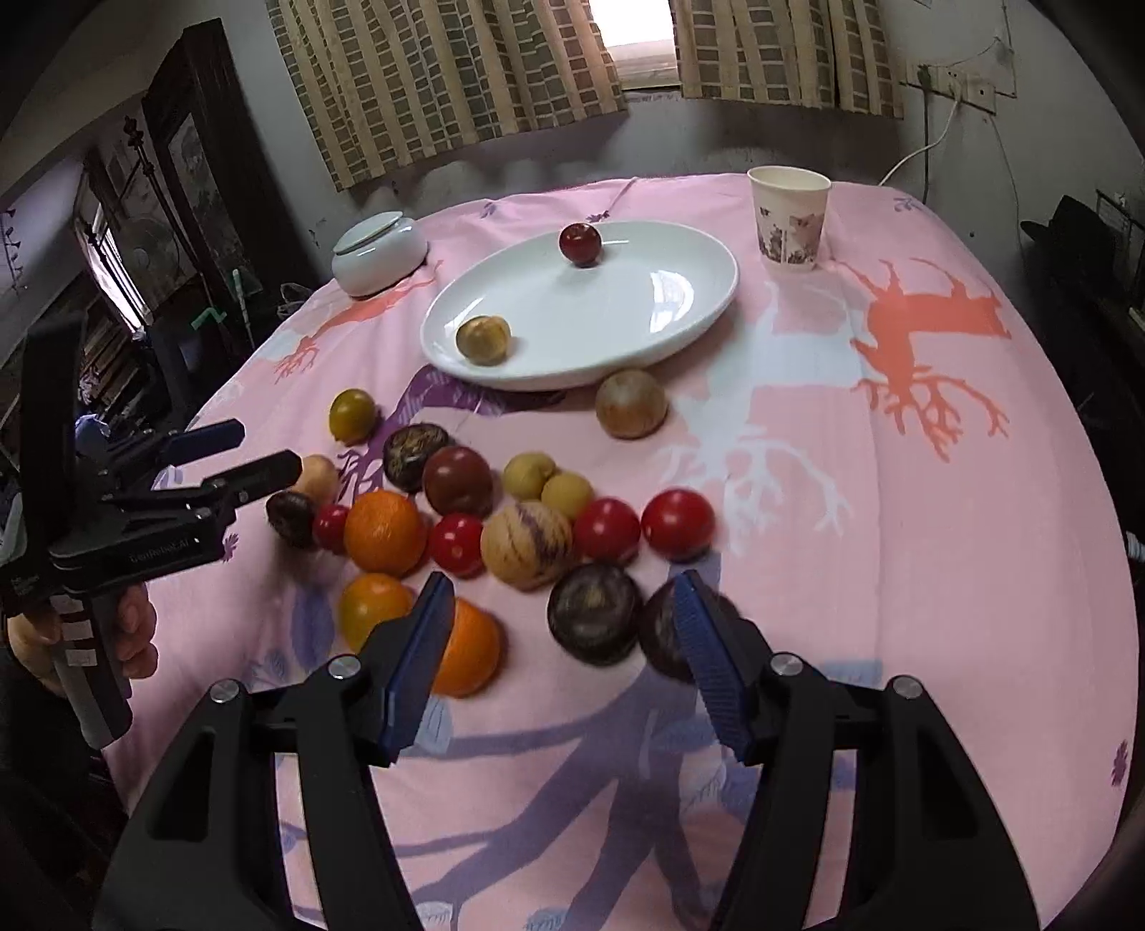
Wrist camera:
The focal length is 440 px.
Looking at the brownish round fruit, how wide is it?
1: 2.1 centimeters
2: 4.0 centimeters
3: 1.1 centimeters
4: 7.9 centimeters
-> 2
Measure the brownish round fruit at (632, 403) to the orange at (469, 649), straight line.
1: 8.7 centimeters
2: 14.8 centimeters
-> 2
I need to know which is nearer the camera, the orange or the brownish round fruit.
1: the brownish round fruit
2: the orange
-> 2
